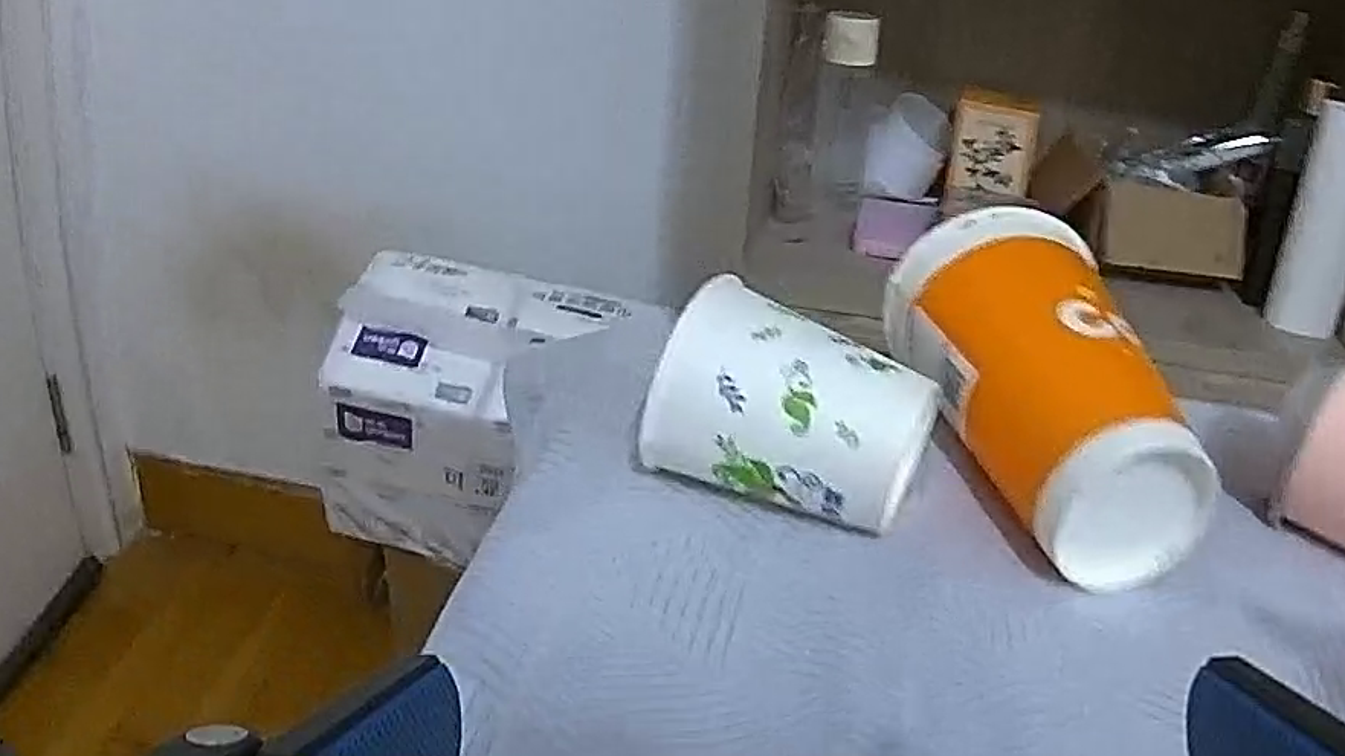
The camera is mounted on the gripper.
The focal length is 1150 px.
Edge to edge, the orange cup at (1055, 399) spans 68 mm.
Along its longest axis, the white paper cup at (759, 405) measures 85 mm.
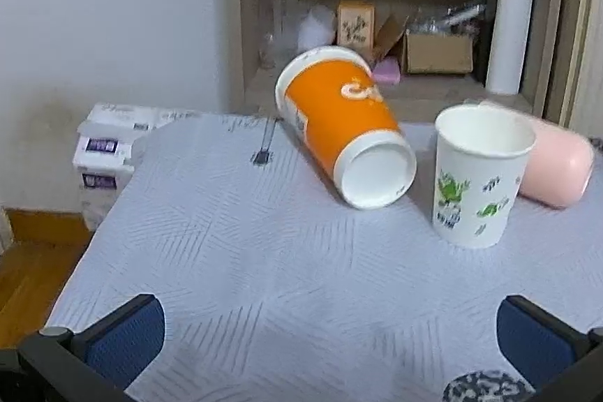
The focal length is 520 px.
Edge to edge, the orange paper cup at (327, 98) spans 68 mm.
